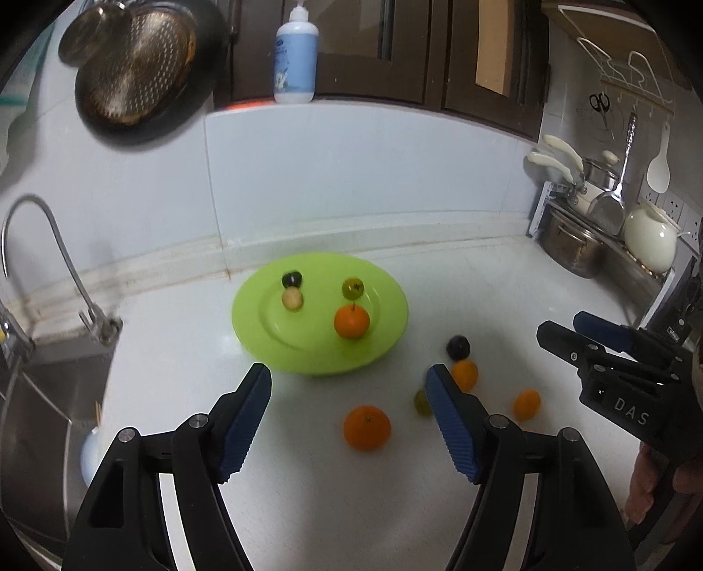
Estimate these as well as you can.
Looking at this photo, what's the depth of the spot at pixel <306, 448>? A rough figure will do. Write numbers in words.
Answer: twenty-one centimetres
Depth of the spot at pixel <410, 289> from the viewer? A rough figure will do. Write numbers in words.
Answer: thirty-nine centimetres
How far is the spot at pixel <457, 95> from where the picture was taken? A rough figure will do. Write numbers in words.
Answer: thirty-nine centimetres
